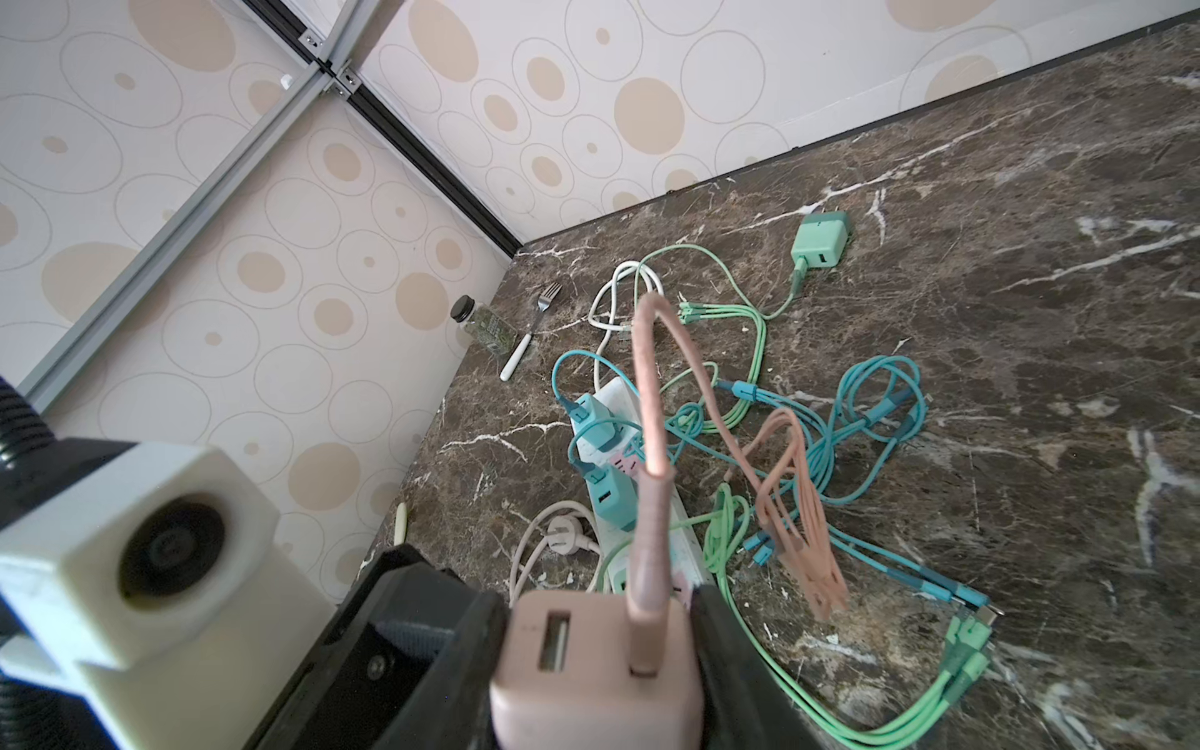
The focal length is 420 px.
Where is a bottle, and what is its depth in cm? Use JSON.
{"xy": [497, 337], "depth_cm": 69.4}
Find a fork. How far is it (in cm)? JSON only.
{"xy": [556, 287], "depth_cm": 71.4}
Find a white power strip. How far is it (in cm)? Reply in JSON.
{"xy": [689, 571], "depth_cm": 32.1}
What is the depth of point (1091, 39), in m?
0.37
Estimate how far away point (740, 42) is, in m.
0.48
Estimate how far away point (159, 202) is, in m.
0.56
